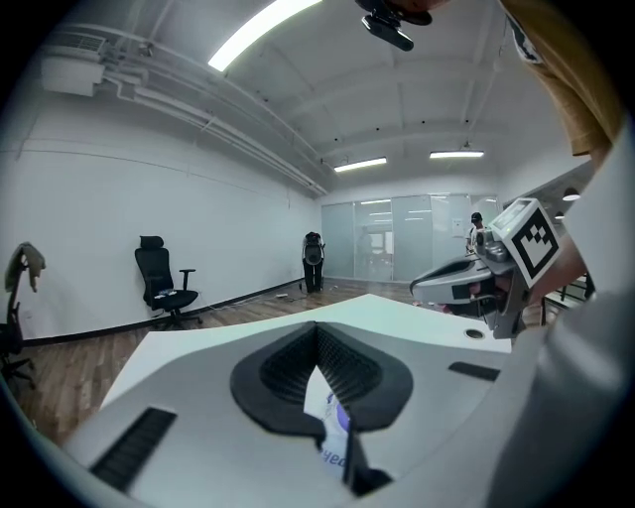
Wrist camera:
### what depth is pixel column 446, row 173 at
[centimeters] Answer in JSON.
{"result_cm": 298.1}

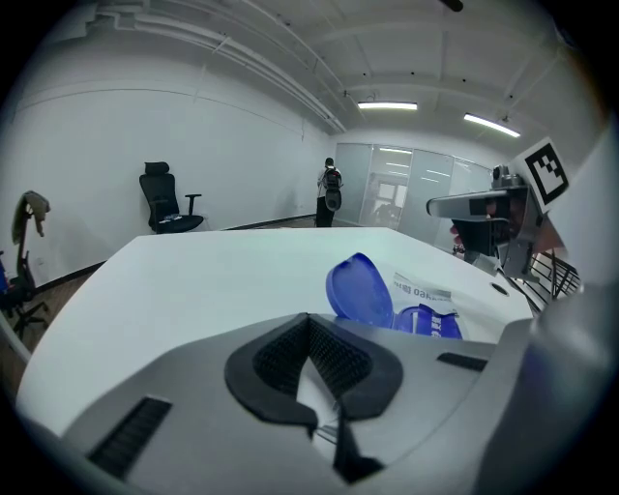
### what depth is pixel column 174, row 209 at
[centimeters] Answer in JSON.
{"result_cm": 142.6}

